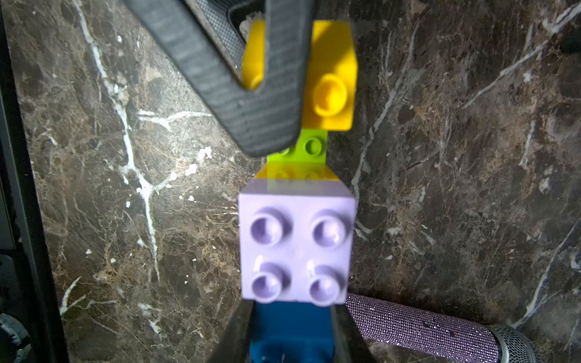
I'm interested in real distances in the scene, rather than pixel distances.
The spot at <332, 155> is how far from the spot at <213, 152>?
About 4.7 in

Need to know if the spot at <120, 341> is further from the camera than the spot at <213, 152>.
Yes

What depth would a depth sensor at the camera report for the spot at <81, 52>?
About 7.2 in

which is deeper the spot at <332, 155> or the spot at <322, 215>
The spot at <332, 155>

How far away does the spot at <54, 266> sit from the point where this was shot?
About 9.0 in

Give me the depth of the spot at <357, 21>.
About 7.2 in

Next, the distance between the spot at <81, 52> and the spot at <357, 21>.
About 9.8 in

